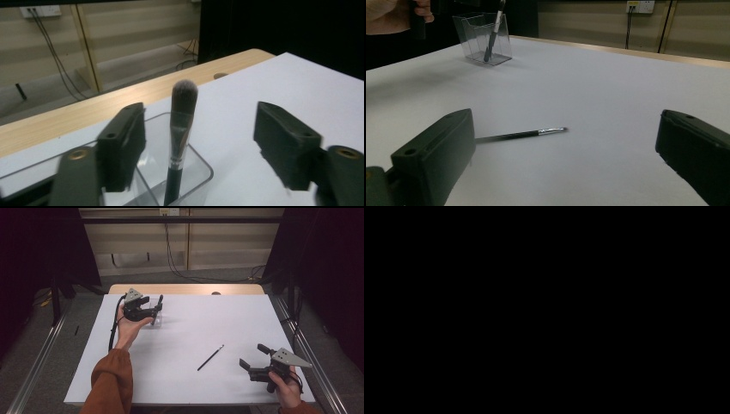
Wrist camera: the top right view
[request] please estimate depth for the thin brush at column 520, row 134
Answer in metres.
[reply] Roughly 0.223 m
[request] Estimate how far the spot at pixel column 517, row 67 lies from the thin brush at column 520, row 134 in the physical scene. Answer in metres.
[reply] Roughly 0.219 m
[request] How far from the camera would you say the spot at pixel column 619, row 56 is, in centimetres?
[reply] Roughly 41.2 cm
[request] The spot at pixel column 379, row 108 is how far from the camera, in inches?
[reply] Roughly 11.9 in
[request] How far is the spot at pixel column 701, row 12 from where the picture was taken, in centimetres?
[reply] Roughly 110.9 cm
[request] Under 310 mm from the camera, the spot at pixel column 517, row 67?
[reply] No
